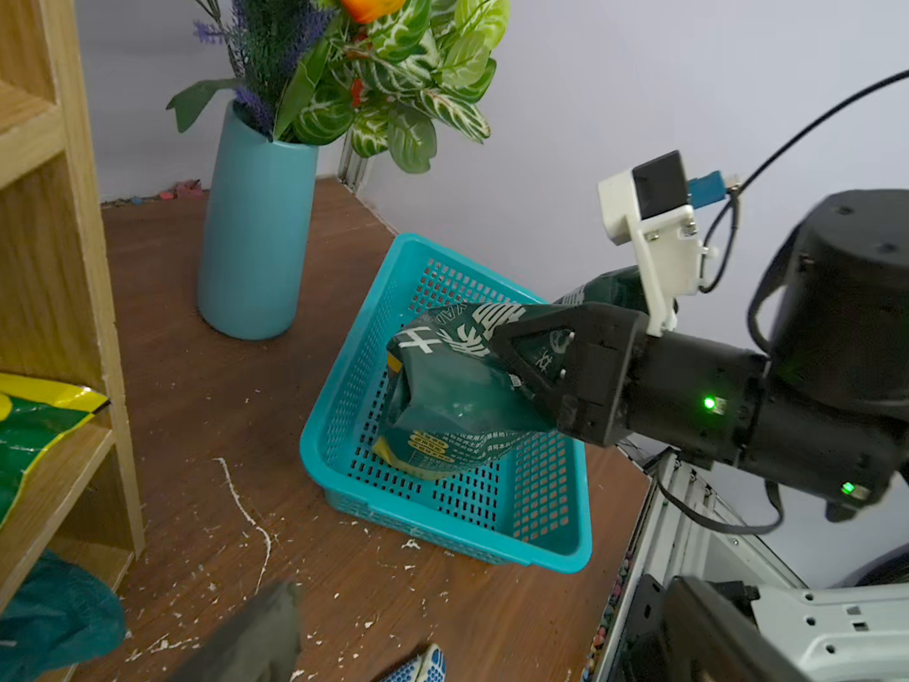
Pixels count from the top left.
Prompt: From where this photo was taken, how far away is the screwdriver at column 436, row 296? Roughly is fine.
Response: not in frame

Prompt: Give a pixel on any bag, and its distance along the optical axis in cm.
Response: column 452, row 391, 26 centimeters

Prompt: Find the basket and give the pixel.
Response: column 452, row 530

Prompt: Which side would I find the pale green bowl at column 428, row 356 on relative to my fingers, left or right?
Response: not in this picture

